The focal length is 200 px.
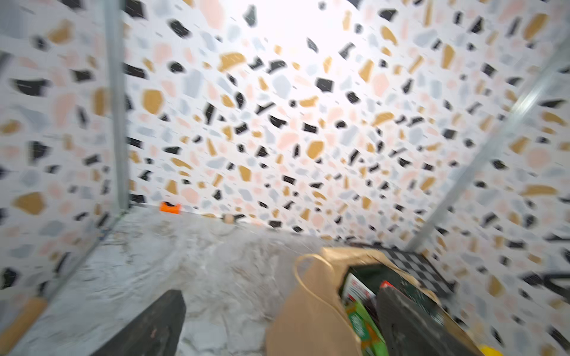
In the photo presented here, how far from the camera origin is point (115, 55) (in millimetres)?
469

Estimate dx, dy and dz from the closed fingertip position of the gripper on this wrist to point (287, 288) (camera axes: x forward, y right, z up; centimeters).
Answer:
(48.3, 1.7, -22.9)

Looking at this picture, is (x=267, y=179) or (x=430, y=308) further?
(x=267, y=179)

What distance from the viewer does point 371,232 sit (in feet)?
2.87

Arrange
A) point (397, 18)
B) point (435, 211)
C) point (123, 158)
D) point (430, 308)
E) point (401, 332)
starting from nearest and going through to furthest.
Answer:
point (401, 332) → point (430, 308) → point (397, 18) → point (123, 158) → point (435, 211)

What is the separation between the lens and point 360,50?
0.55 metres

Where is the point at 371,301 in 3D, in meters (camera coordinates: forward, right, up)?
(0.297, 0.134, -0.162)

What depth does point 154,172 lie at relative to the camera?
63.8cm

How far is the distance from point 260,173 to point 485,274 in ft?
2.72

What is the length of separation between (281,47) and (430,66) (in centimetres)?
43.5

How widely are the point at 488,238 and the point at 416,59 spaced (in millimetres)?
610

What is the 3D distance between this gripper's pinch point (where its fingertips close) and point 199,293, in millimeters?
481

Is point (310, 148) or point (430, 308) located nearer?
point (430, 308)

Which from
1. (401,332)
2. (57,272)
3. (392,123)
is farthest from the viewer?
(392,123)

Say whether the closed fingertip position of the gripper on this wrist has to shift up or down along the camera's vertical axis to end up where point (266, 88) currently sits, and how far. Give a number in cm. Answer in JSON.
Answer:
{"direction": "up", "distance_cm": 30.5}

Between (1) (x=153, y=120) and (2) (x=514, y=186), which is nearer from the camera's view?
(1) (x=153, y=120)

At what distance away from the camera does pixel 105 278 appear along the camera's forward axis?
448 millimetres

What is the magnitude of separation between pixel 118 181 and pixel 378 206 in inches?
36.23

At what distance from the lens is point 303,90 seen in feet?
1.90

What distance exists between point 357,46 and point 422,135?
367 millimetres

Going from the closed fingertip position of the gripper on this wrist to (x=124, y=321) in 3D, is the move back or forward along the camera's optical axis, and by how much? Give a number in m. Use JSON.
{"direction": "forward", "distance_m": 0.303}

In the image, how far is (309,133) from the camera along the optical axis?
647 millimetres

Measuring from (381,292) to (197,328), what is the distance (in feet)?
1.55

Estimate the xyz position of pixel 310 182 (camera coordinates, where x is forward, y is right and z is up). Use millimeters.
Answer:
(735, 107, 10)

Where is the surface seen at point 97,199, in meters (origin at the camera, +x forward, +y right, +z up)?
(0.541, -0.500, -0.036)

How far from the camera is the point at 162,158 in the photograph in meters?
0.62

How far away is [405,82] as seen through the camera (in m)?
0.59
